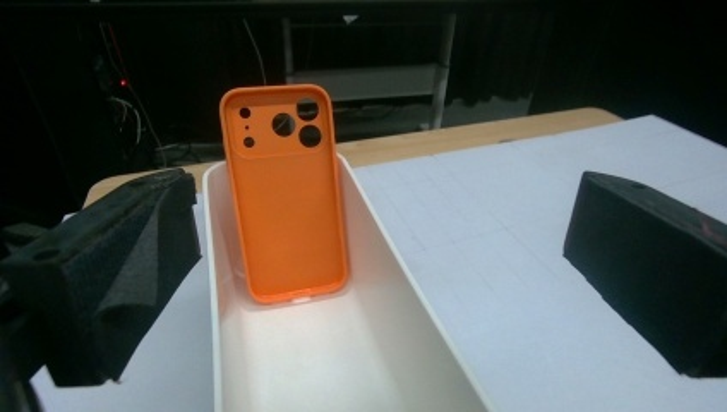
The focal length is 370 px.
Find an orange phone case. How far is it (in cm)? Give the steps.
Pixel: (285, 196)
Edges: (273, 86), (297, 299)
Span in the image = sqrt((297 - 273)^2 + (299 - 86)^2) = 214 px
True span: about 15.8 cm
Distance = focal length * true span / span in the image = 370 * 15.8 / 214 = 27.3 cm
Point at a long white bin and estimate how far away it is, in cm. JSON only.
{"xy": [412, 292], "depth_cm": 18.3}
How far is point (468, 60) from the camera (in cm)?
223.5
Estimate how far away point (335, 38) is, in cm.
168.9
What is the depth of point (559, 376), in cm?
24.5
